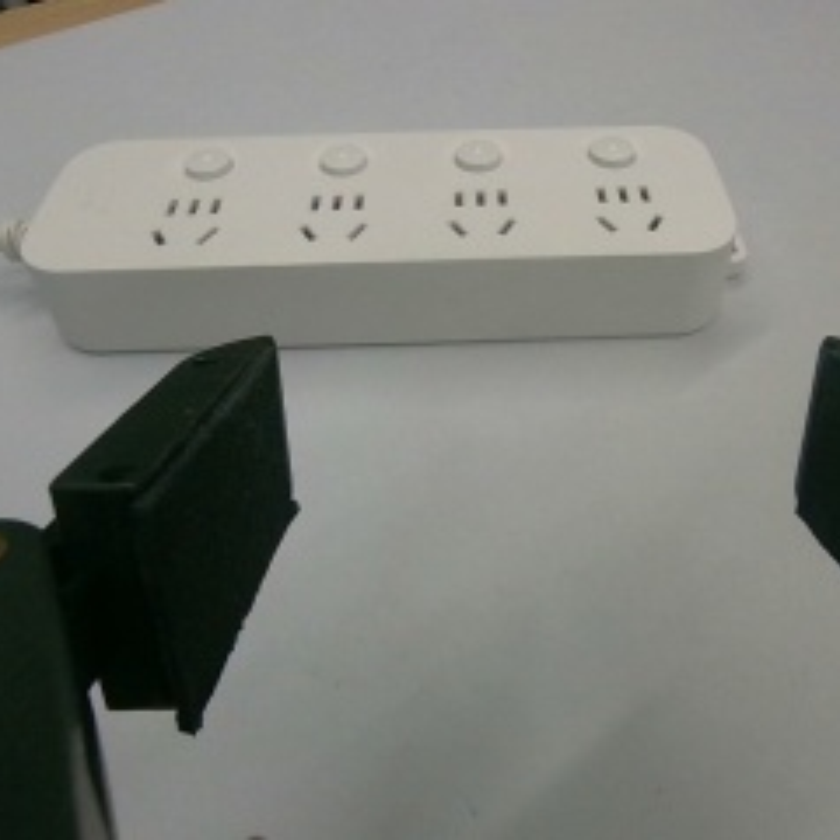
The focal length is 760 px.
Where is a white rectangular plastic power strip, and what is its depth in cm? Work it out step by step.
Pixel: (470, 236)
Edges: (22, 248), (736, 228)
Apparent span = √((736 − 22)² + (248 − 228)²) = 714 px
Real span ≈ 20.1 cm
Distance = focal length × real span / apparent span = 760 × 20.1 / 714 = 21.4 cm
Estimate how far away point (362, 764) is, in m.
0.153
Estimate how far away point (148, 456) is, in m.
0.076
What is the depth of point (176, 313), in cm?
21.6
